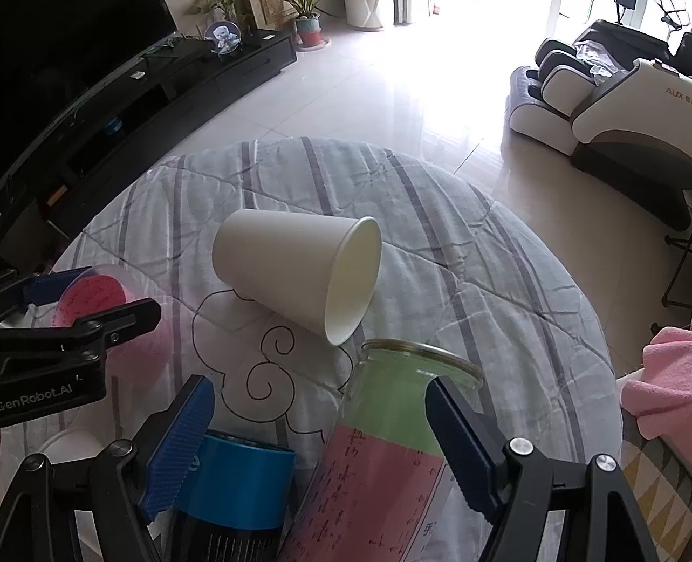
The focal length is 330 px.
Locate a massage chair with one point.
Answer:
(636, 110)

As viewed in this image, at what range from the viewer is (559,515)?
0.141 meters

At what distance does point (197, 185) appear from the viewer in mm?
272

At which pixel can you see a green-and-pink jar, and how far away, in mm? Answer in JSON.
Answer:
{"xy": [378, 491], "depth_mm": 114}

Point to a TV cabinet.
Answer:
[136, 103]

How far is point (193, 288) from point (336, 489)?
0.174 m

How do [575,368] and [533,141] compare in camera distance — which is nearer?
[575,368]

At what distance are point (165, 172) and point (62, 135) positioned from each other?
4.385 ft

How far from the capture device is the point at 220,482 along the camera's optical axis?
0.392 feet

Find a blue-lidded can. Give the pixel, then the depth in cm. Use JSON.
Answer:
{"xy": [227, 519], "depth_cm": 11.3}

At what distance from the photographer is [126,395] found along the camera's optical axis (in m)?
0.192

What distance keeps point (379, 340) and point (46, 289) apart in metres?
0.200

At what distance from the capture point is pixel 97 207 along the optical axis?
3.797ft

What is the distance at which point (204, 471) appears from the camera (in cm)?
12.1

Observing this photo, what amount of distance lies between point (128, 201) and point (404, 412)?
313mm

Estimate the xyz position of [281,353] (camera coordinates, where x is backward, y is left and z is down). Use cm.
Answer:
(-20.3, 4.0, 4.6)

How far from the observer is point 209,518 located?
111mm

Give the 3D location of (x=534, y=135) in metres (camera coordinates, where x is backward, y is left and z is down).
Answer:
(-1.232, -0.867, -0.661)

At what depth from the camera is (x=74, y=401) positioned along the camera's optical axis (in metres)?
0.086

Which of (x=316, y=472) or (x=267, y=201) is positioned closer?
(x=316, y=472)

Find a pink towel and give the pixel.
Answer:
(691, 416)

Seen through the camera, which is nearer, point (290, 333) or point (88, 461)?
point (88, 461)
